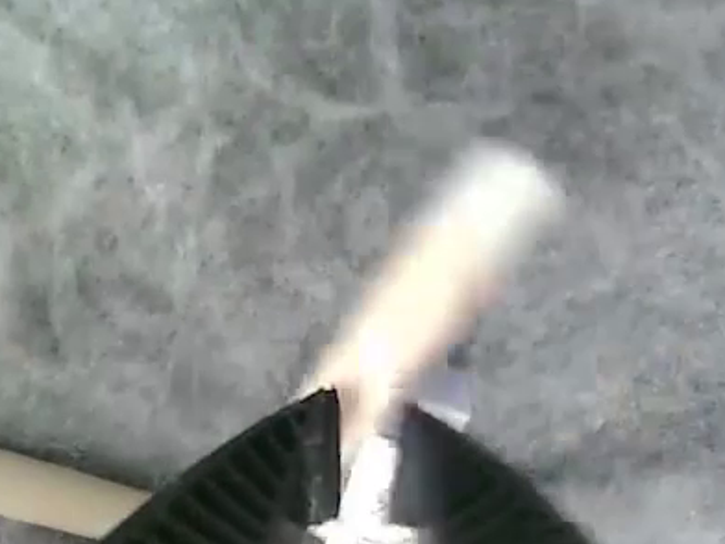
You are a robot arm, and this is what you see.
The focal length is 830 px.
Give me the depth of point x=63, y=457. Point x=63, y=457 sits about 18.2 centimetres away.
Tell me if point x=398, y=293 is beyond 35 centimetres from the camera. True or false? False
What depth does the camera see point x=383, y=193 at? That's 15.3 centimetres.
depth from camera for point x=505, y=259 About 15.3 centimetres from the camera.
